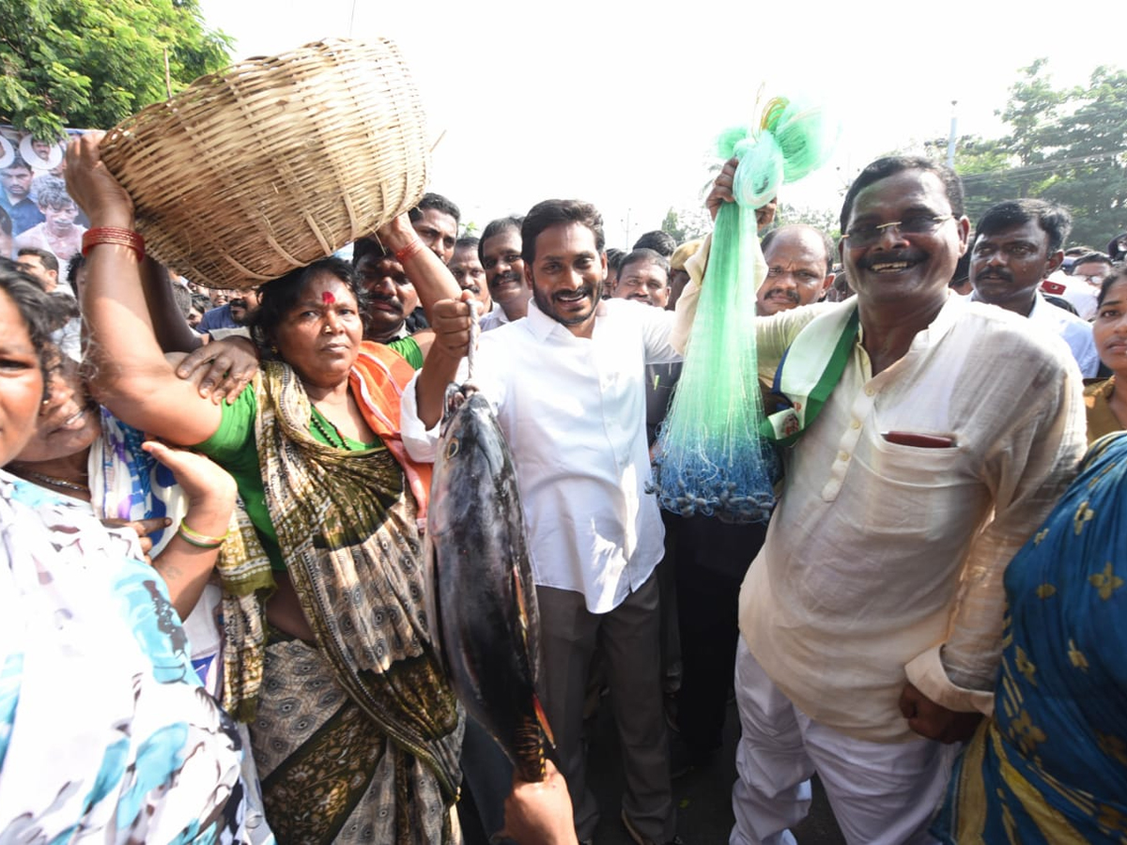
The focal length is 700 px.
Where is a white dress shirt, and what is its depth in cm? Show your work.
Location: (575, 441)
Edge pixels: (534, 304), (604, 610)
Span in pixels = √((604 − 534)² + (610 − 304)²) = 314 px
Actual span ≈ 60.7 cm
Depth = focal length × actual span ÷ span in pixels = 700 × 60.7 ÷ 314 = 135.3 cm
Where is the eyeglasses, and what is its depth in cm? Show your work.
Location: (900, 225)
Edge pixels: (844, 236), (953, 218)
Span in pixels = √((953 − 844)² + (236 − 218)²) = 110 px
Actual span ≈ 15.4 cm
Depth = focal length × actual span ÷ span in pixels = 700 × 15.4 ÷ 110 = 98.0 cm
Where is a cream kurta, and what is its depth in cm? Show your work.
Location: (907, 517)
Edge pixels: (819, 720), (998, 311)
Span in pixels = √((998 − 819)² + (720 − 311)²) = 446 px
Actual span ≈ 62.5 cm
Depth = focal length × actual span ÷ span in pixels = 700 × 62.5 ÷ 446 = 98.1 cm
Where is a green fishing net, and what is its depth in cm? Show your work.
Location: (725, 331)
Edge pixels: (701, 514), (779, 98)
Span in pixels = √((779 − 701)² + (514 − 98)²) = 423 px
Actual span ≈ 68.1 cm
Depth = focal length × actual span ÷ span in pixels = 700 × 68.1 ÷ 423 = 112.7 cm
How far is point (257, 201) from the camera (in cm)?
80.0
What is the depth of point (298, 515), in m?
0.997
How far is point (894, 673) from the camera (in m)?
1.019
